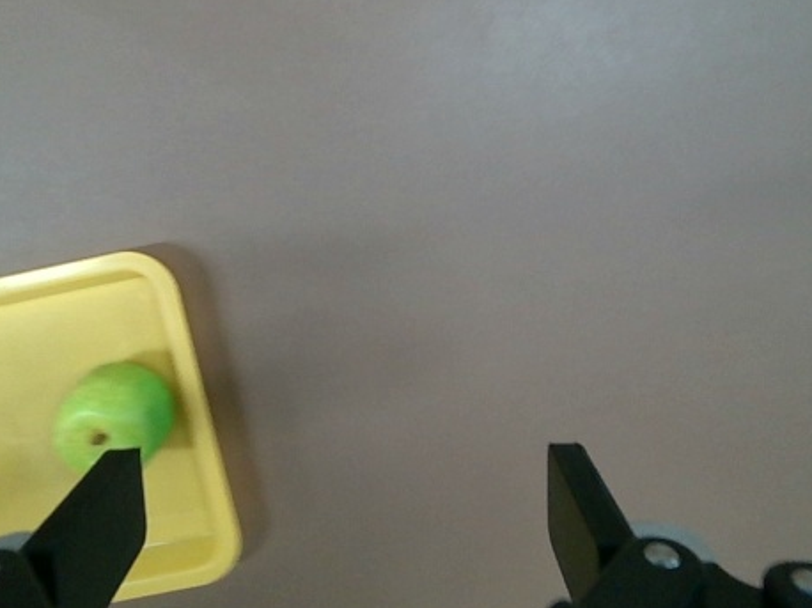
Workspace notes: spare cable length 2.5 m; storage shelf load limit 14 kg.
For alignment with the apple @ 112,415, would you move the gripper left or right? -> left
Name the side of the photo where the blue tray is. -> The tray is on the left, but it's yellow, not blue.
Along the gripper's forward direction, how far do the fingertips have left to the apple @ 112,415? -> 29.7cm
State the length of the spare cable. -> The spare cable is 2.5 m long.
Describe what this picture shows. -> A green apple sits in a yellow tray on a plain greyish surface, with two black gripper fingers reaching in from the bottom of the view.
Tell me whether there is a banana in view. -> No, there's no banana.
